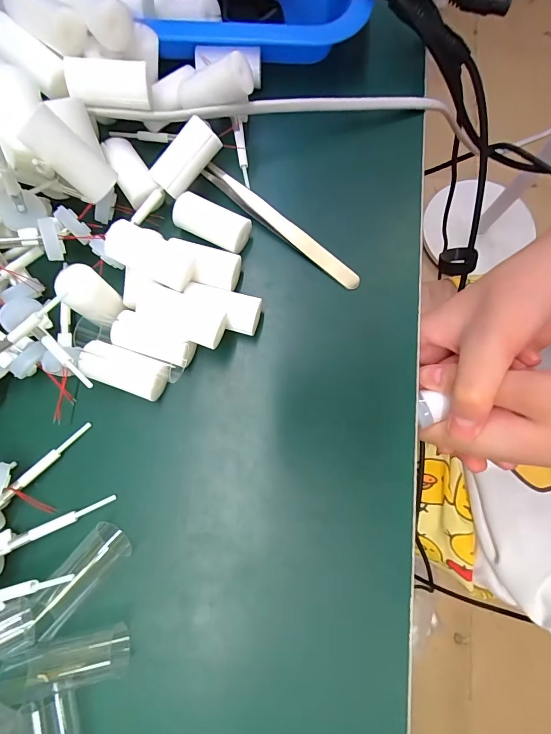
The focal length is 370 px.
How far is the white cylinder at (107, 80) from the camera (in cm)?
19.2
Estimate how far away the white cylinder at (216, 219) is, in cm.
21.2
